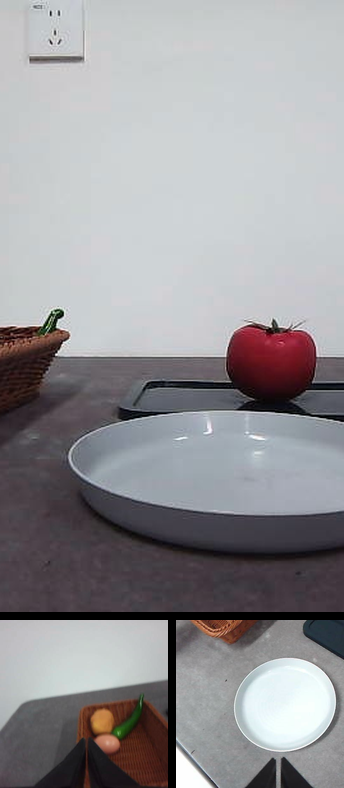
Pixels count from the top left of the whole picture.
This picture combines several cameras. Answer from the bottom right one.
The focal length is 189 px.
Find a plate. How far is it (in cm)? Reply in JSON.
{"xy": [285, 704], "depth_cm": 35.8}
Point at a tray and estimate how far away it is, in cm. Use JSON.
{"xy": [341, 642], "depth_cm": 38.0}
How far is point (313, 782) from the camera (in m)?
0.306
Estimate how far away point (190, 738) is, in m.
0.372
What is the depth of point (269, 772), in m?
0.100
